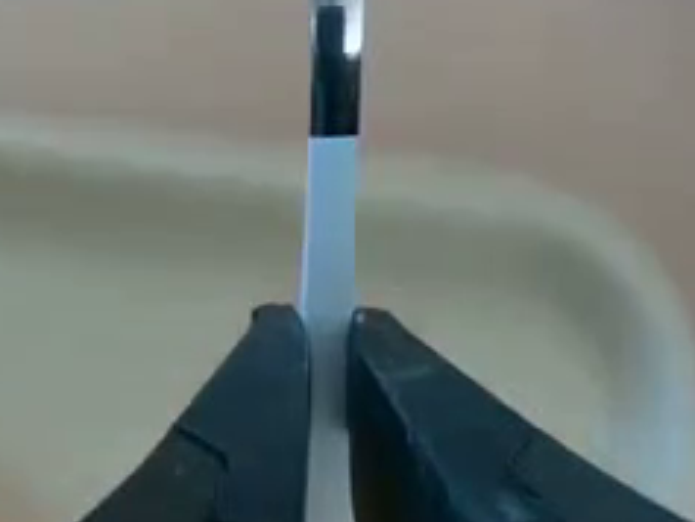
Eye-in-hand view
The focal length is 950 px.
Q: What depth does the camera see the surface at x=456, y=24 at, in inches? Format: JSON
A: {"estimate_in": 14.2}
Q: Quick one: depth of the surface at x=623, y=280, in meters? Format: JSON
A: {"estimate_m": 0.349}
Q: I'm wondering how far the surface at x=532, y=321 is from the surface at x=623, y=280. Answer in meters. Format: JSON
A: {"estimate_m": 0.035}
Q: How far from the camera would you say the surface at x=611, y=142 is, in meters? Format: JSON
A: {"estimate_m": 0.375}
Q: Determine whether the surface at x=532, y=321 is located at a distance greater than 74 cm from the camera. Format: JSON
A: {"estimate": false}
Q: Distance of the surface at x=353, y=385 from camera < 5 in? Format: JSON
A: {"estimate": true}
